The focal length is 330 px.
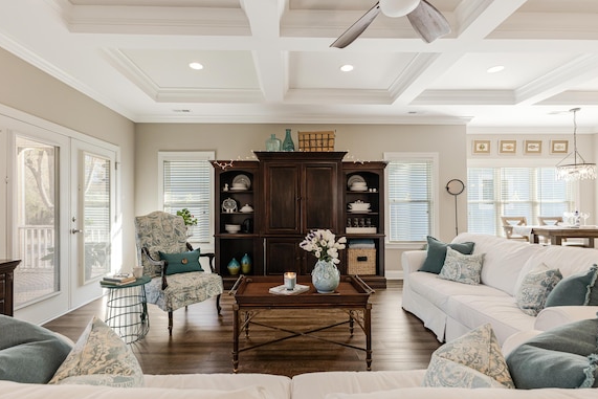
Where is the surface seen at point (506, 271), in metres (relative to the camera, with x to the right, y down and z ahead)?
(1.88, 0.66, 3.05)

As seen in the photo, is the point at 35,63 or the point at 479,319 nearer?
the point at 479,319

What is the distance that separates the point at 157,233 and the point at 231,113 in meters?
2.46

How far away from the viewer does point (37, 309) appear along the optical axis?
3412 mm

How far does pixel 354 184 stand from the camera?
216 inches

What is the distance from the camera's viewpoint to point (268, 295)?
2549 millimetres

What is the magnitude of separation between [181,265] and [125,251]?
2.15 metres

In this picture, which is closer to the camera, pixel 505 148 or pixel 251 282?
pixel 251 282

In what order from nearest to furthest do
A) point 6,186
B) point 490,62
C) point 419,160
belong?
point 6,186, point 490,62, point 419,160

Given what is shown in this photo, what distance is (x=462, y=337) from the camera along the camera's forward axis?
1.11 m

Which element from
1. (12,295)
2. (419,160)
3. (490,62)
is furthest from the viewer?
(419,160)

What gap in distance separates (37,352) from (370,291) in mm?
2170

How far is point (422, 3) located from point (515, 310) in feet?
7.34

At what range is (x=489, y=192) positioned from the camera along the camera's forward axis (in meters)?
6.78

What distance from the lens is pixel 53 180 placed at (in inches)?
146

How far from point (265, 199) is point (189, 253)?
5.33 feet

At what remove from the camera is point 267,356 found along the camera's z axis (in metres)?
2.74

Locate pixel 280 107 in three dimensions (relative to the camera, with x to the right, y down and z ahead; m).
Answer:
(-0.29, -1.41, 5.16)

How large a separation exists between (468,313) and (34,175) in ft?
14.1

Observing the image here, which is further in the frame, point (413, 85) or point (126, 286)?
point (413, 85)

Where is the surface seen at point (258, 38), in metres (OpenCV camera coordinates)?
(-0.36, -1.42, 2.98)

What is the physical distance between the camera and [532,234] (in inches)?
213

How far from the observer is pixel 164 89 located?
4.69m
